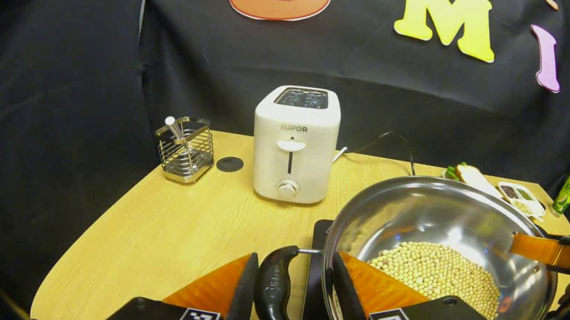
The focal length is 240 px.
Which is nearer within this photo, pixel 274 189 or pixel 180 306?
pixel 180 306

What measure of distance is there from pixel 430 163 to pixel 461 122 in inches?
6.88

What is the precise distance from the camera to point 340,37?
492 millimetres

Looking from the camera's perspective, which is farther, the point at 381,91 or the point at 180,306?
the point at 381,91

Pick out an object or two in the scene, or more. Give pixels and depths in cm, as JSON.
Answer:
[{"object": "pot", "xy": [441, 236], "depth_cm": 19.9}]

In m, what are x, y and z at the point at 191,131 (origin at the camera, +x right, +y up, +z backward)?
(-0.156, 0.053, -0.357)

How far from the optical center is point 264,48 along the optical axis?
52.0 centimetres

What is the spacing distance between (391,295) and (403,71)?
0.609m

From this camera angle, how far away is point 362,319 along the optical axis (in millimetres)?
67

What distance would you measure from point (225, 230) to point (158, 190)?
0.153 meters

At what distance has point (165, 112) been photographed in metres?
0.622

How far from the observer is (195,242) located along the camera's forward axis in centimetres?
26.0

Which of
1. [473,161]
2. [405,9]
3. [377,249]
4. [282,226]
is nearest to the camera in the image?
[377,249]

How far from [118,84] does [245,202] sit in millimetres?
531

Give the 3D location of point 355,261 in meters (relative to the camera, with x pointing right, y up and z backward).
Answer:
(0.042, -0.071, -0.123)

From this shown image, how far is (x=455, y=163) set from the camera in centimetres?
58.2

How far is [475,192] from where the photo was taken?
0.637 ft

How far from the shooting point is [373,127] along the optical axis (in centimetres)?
59.0
